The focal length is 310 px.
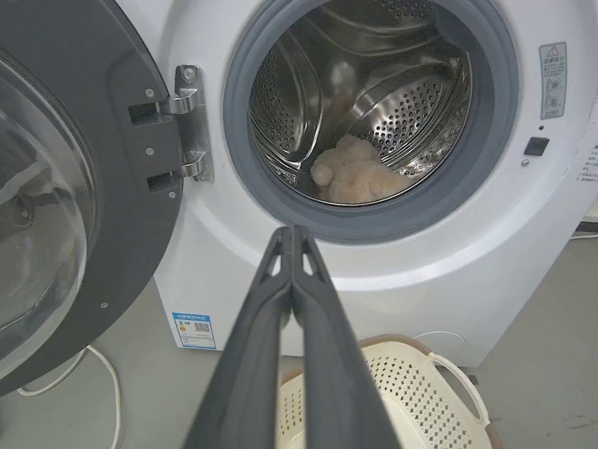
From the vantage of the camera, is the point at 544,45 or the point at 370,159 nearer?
the point at 544,45

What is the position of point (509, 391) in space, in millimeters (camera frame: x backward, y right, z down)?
(-601, 421, 336)

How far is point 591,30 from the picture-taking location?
27.4 centimetres

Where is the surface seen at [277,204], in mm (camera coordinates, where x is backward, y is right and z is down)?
(-428, -33, -28)

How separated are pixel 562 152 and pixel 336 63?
0.471 metres

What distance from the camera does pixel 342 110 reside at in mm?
717

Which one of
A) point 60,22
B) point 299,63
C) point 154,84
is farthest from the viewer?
point 299,63

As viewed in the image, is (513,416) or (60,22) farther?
(513,416)

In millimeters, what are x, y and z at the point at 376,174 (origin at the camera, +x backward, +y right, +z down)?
(-592, 148, -96)

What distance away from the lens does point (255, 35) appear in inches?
12.05

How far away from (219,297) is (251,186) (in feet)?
0.712

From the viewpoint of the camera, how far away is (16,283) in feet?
0.951

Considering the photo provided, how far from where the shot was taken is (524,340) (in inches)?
27.37

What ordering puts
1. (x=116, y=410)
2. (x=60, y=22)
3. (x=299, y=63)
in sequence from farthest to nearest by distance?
(x=299, y=63) → (x=116, y=410) → (x=60, y=22)

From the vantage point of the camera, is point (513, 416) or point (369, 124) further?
point (369, 124)

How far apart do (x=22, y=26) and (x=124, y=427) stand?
23.68 inches

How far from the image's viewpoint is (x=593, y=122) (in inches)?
12.52

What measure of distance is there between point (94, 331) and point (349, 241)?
35.1cm

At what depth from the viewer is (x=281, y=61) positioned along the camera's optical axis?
0.646 m

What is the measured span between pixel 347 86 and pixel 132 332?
0.731 meters

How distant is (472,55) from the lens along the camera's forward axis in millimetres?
330

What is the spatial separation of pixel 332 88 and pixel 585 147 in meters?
0.491

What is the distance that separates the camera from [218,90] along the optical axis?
343 millimetres
